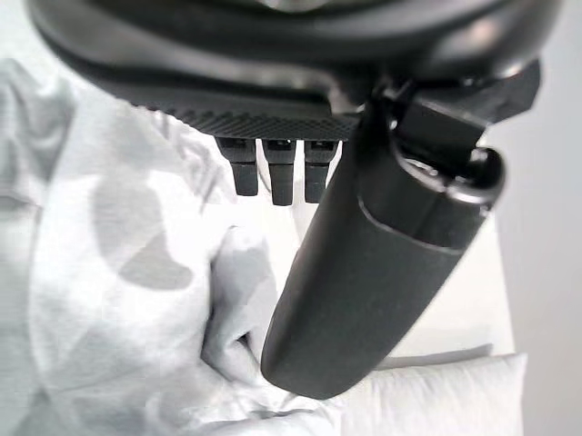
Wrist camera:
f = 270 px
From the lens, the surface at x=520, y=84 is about 0.050 m away.
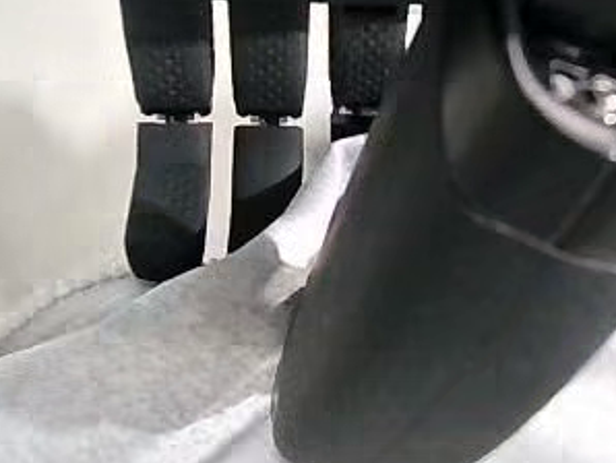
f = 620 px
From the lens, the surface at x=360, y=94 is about 0.125 m away.
